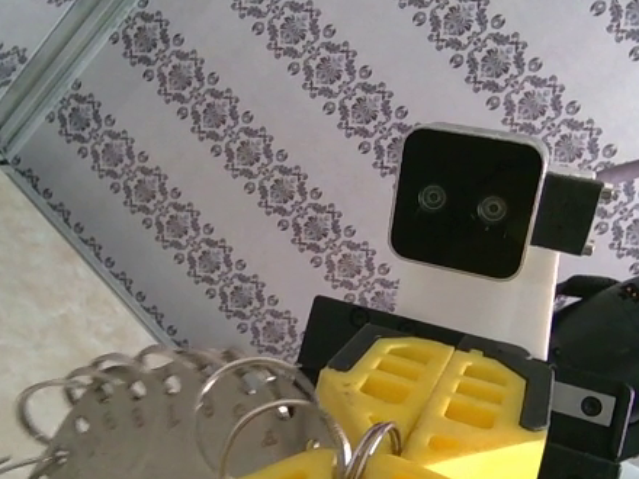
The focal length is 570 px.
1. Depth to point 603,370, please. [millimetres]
223
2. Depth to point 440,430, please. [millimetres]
109
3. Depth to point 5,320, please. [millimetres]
517
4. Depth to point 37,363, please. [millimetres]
509
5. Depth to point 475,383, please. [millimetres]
131
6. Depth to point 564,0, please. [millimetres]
581
